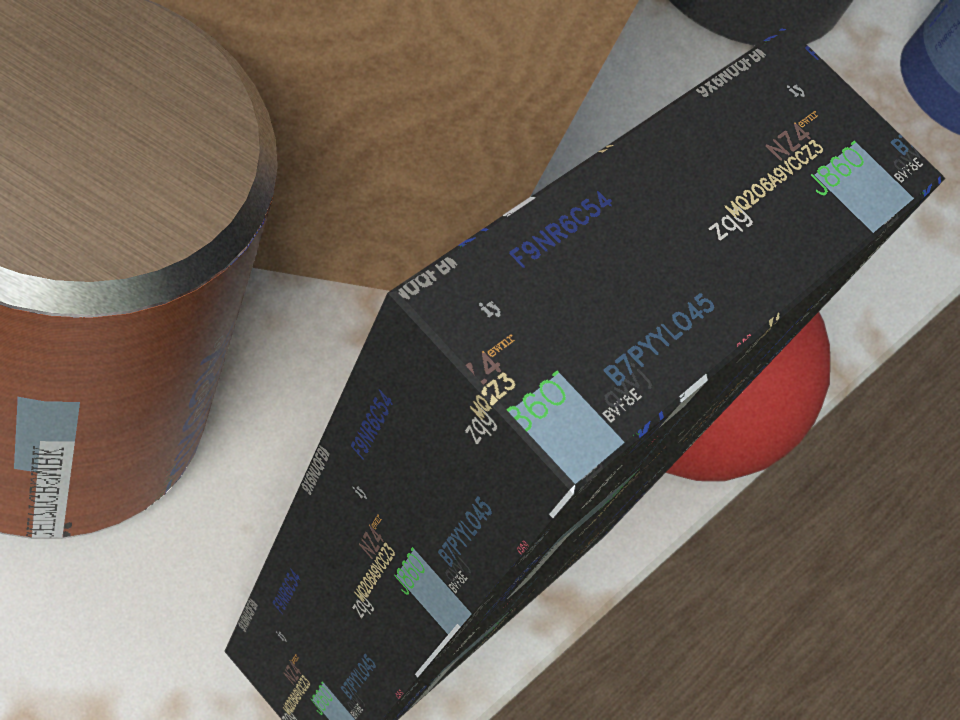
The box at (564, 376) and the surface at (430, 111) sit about 14.3 centimeters from each other.
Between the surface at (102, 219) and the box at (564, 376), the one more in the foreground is the box at (564, 376).
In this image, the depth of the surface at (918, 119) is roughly 49.1 centimeters.
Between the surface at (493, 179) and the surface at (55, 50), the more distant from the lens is the surface at (493, 179).
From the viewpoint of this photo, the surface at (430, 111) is 33.2 centimeters away.
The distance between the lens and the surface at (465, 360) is 20.0 centimeters.
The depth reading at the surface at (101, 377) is 27.0 centimeters.
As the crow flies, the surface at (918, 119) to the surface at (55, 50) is 31.7 centimeters.
